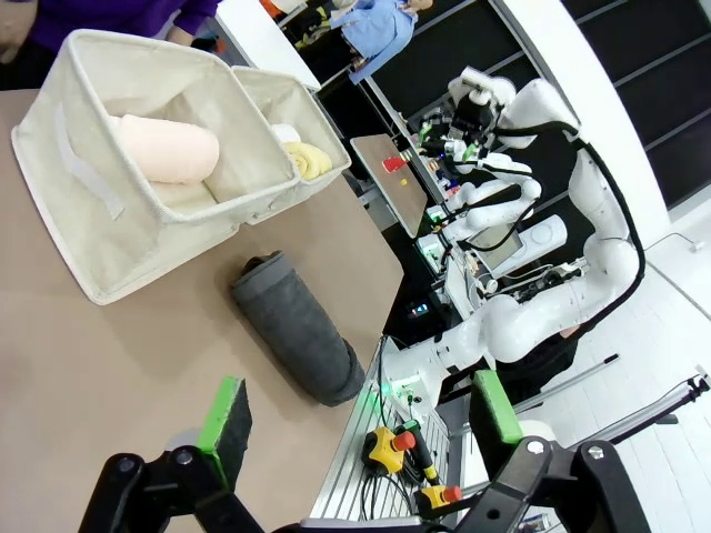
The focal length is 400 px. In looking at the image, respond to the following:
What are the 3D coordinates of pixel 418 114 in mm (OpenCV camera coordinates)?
(739, -1836, 4400)

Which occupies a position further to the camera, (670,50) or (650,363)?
(670,50)

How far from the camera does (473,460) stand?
45.52 inches

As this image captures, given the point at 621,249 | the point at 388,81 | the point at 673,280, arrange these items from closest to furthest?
the point at 621,249 < the point at 673,280 < the point at 388,81

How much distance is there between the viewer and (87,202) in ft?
0.964

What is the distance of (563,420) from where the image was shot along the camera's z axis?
2.674 m

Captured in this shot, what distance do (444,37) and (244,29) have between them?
3.750 metres

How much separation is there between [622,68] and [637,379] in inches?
130.56

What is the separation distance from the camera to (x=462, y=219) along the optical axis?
205.0 centimetres

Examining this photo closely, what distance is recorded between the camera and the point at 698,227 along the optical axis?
3.330 meters

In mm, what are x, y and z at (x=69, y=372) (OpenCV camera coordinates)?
(-233, 81, 265)

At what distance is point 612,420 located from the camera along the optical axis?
2367 mm

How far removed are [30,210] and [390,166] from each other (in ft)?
6.709

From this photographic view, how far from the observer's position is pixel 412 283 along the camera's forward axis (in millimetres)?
2132

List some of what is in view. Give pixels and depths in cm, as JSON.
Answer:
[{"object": "pink towel", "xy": [168, 150], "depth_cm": 41.4}]

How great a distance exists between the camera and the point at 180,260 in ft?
1.421

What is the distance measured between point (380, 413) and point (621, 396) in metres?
2.560

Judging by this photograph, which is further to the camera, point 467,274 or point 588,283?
point 467,274
